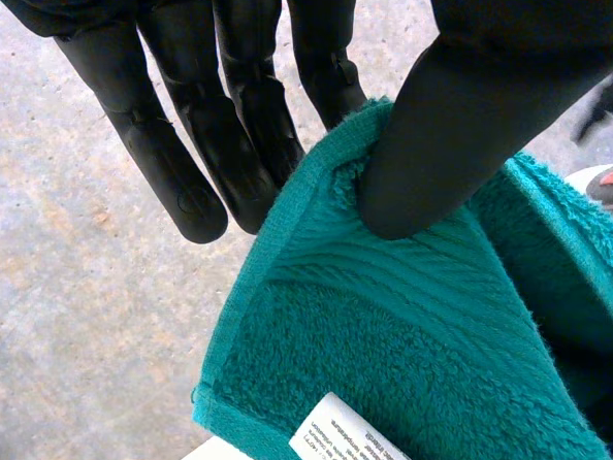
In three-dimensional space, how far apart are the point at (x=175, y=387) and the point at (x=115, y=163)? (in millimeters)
377 millimeters
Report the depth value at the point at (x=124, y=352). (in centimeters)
64.1 centimeters
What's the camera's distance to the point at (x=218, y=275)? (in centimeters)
68.4 centimeters
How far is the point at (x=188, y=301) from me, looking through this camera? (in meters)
0.669 meters
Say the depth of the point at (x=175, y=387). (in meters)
0.666 meters
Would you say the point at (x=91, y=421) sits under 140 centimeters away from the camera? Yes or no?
yes
